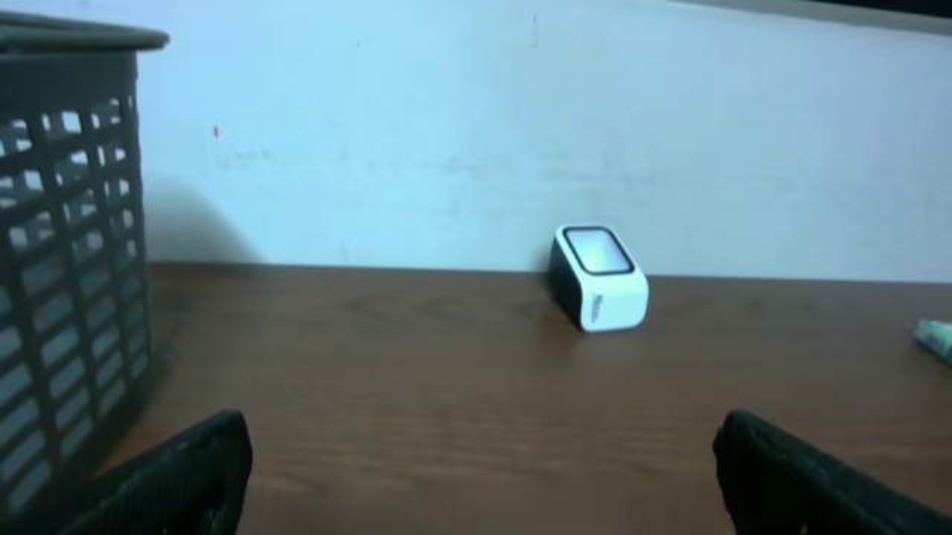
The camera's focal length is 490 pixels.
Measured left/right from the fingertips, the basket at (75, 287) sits 228 mm to the left.
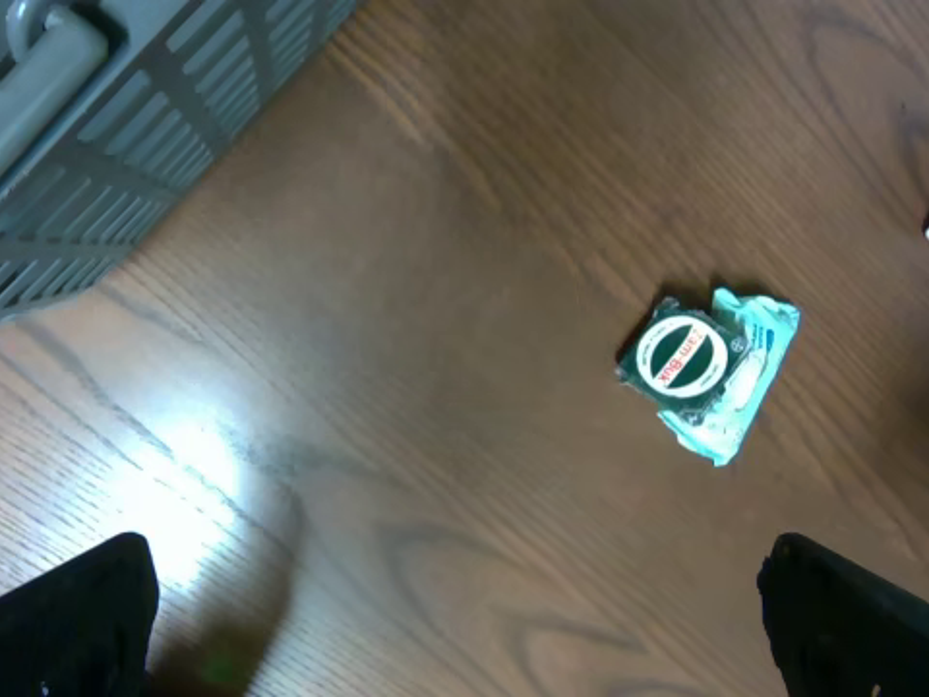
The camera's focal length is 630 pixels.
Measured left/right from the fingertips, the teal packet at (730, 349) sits 183 mm to the right.
